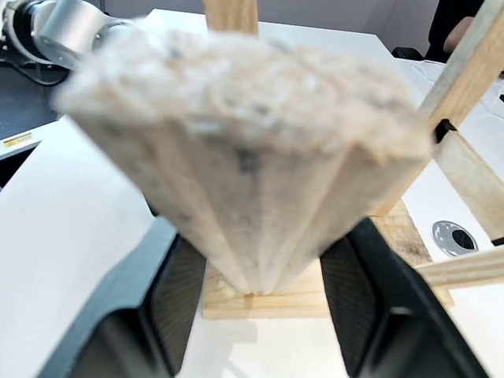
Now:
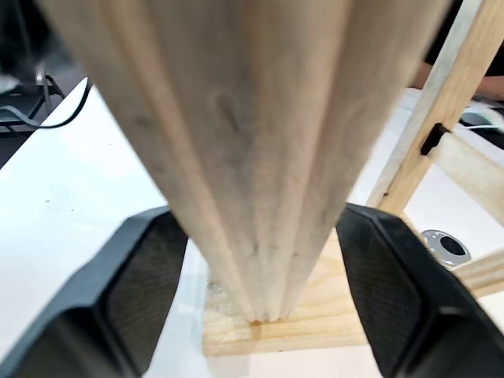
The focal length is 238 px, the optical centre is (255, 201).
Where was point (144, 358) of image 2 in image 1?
on the gripper
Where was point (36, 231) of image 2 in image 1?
[97, 160]
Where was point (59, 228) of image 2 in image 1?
hidden
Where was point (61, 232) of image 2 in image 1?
hidden
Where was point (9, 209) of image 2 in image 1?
[75, 138]
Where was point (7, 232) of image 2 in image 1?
[74, 157]
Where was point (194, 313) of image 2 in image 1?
hidden
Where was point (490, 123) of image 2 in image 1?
out of view
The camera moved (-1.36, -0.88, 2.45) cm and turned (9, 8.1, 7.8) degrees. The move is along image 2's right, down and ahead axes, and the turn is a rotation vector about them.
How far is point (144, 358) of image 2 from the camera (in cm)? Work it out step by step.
Match in image 1: it moves with the camera, so can't triangulate
Estimated depth ≈ 6.4 cm
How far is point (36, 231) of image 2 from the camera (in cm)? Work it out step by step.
Match in image 1: (97, 160)
Lens distortion: small
Without the rotation = (97, 160) rotated by (-9, -8.1, -7.8) degrees = (43, 222)
Disparity in y = 222 - 231 = -9 px, too small to triangulate
Estimated depth ≈ 26.2 cm
